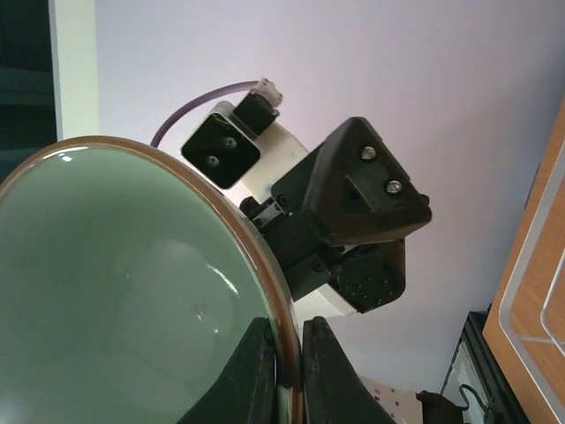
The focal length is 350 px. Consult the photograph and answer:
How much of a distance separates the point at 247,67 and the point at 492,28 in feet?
1.486

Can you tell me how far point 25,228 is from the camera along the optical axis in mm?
127

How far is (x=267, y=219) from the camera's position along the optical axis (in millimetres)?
237

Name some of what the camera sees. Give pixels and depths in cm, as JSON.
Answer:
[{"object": "cup", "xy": [115, 301], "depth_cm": 14.3}]

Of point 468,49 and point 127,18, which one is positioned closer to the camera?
point 468,49

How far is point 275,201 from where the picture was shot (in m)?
0.217

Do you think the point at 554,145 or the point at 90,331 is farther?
the point at 554,145

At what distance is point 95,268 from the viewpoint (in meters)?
0.141

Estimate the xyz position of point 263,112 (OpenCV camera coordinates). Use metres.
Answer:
(-0.012, -0.060, 0.213)

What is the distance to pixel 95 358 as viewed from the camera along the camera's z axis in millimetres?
140

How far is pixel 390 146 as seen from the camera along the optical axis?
0.690 meters

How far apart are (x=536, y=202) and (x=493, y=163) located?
11.6 centimetres

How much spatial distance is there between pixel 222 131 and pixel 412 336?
75.5 centimetres

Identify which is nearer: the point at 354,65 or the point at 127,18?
the point at 354,65

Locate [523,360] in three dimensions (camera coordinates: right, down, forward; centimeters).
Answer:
(21.6, 13.4, 30.4)

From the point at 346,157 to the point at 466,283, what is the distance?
0.699m

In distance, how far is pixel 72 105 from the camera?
0.856m

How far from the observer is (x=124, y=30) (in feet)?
2.481
